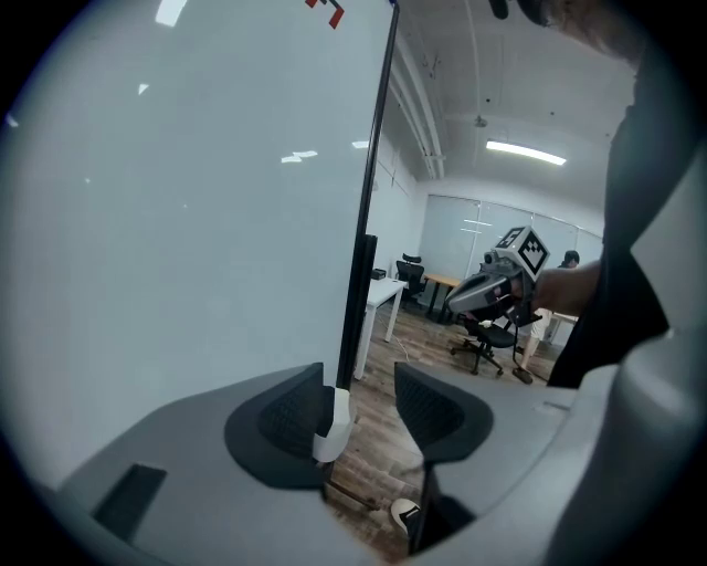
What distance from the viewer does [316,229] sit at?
15.0cm

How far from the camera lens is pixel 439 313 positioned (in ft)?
10.292

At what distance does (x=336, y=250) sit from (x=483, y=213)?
12.642 feet

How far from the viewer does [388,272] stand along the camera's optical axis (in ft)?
9.748

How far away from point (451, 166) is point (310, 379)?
427.4 cm

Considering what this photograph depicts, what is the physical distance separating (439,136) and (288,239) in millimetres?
3512

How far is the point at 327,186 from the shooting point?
145 millimetres

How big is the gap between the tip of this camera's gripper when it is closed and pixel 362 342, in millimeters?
1267

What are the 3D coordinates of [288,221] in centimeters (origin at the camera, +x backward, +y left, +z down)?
(-12.2, 5.3, -4.8)

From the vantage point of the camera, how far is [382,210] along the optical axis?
2269 mm

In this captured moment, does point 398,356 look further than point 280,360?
Yes

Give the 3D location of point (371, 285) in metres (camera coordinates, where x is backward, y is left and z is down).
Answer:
(-1.570, -0.144, 0.032)

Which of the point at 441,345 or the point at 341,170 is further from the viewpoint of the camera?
the point at 441,345

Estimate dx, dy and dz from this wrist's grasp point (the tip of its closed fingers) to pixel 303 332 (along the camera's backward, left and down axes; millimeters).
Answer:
(-60, 65, 0)

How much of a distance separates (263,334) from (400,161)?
3.105 m

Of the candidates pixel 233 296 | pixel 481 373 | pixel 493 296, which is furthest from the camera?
pixel 481 373

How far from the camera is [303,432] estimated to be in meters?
0.064

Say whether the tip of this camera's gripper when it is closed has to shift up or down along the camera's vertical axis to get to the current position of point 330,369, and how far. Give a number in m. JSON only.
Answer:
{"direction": "down", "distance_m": 0.085}

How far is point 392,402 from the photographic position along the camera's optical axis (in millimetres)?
1159

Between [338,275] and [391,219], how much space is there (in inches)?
103.79

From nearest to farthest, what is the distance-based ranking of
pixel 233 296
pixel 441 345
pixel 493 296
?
pixel 233 296
pixel 493 296
pixel 441 345

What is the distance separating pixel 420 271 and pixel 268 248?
3.015m

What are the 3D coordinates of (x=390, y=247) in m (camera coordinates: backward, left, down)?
(-2.776, -0.578, -0.603)

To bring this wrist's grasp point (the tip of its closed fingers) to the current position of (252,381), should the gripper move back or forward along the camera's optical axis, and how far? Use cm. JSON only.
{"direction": "back", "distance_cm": 4.5}

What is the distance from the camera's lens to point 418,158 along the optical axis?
2.764 metres

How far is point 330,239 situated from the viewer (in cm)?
17.1

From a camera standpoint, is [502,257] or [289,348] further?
[502,257]
